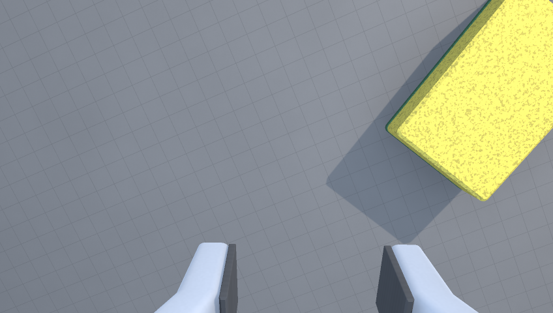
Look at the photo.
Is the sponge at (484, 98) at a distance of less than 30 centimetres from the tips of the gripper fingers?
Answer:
yes
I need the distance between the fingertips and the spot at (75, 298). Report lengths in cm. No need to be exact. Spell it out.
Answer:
twenty-six centimetres
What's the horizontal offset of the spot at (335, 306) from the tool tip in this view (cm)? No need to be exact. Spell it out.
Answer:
right four centimetres
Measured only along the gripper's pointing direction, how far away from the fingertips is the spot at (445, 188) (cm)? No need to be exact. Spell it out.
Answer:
fifteen centimetres
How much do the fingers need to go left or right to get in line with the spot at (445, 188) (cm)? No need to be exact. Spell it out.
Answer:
right eleven centimetres
